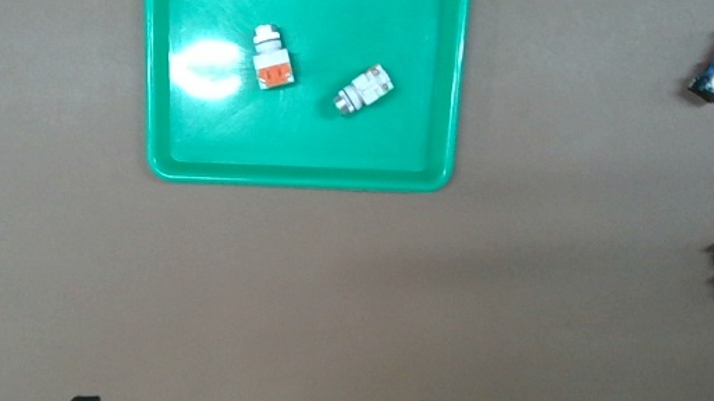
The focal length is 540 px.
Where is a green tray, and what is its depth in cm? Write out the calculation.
Position in the image: (351, 7)
Opposite edges: (148, 58), (461, 69)
Size in the image = √((461 − 148)² + (69 − 58)²) = 313 px
Real size ≈ 33.3 cm
Depth = focal length × real size / size in the image = 540 × 33.3 / 313 = 57.5 cm
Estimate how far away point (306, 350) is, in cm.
66.5
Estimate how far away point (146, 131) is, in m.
0.59
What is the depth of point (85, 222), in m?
0.63
